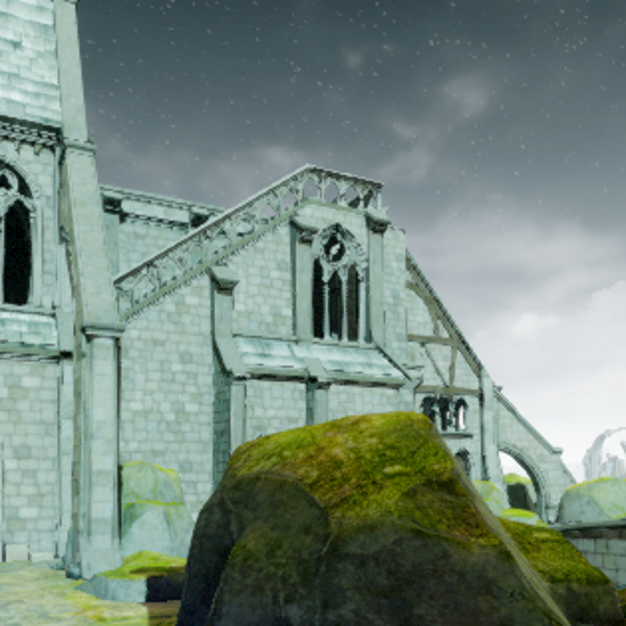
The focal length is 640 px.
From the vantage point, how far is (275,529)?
8.03m

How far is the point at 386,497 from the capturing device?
7.71m

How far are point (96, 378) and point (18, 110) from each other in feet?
31.9

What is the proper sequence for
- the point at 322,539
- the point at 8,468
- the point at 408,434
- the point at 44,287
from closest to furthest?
the point at 322,539 → the point at 408,434 → the point at 8,468 → the point at 44,287

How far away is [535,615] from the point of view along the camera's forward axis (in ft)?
20.9

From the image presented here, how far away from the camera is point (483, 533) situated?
23.8 feet

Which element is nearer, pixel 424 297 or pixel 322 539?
pixel 322 539

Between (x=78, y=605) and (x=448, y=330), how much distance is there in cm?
2409

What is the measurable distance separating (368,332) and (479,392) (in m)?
9.62

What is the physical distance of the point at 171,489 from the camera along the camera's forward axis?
1603 centimetres

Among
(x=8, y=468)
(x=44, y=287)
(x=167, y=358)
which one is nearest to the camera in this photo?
(x=8, y=468)

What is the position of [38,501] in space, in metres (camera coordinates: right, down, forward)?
(-7.65, 5.24, 16.54)

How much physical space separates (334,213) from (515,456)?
1594cm

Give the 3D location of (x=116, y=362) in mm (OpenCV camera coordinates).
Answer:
(-4593, 1209, 14572)

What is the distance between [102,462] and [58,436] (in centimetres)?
401

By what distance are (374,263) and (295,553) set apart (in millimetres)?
18868

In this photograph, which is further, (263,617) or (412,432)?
(412,432)

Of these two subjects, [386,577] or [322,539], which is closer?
[386,577]

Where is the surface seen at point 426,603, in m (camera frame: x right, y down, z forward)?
(1.24, 3.15, 6.52)

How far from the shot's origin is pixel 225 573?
7699 mm

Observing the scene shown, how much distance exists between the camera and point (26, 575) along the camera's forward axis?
13.4 m

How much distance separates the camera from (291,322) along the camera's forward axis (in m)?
23.6

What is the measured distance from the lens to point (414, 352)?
30.3 metres
